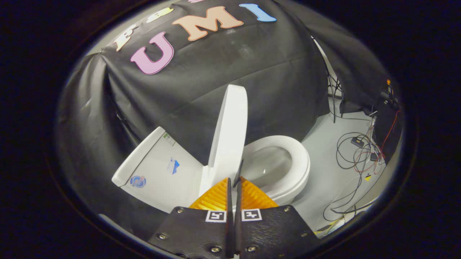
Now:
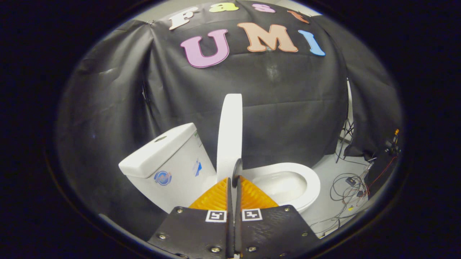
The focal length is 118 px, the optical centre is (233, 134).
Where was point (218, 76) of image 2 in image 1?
[173, 74]
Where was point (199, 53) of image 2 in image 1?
[149, 60]
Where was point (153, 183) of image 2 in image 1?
[132, 187]
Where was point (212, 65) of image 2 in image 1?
[164, 67]
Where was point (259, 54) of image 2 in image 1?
[203, 40]
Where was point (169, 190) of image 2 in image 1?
[147, 190]
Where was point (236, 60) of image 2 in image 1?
[183, 53]
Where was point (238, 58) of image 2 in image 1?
[184, 51]
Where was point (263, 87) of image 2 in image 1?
[218, 68]
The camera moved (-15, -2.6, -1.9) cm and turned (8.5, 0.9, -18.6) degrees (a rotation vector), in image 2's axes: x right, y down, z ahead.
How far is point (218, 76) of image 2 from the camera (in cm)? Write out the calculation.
Same point in image 1: (173, 74)
Lens distortion: too large to triangulate
Estimated depth ≈ 63.2 cm
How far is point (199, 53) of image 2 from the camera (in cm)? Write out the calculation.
Same point in image 1: (149, 60)
Lens distortion: too large to triangulate
Estimated depth ≈ 56.0 cm
